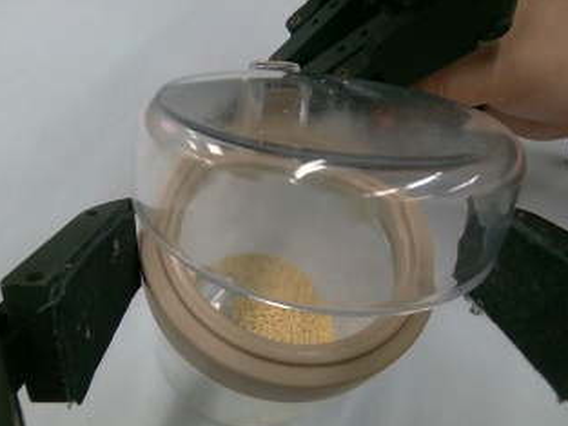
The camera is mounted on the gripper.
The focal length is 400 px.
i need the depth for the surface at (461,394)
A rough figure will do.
19 cm

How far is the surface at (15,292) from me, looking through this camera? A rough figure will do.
6 cm

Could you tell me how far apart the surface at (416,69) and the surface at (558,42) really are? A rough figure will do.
7 cm

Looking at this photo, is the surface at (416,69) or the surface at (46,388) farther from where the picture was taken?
The surface at (416,69)

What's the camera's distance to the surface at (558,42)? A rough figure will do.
17 cm

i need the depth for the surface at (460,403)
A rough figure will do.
18 cm

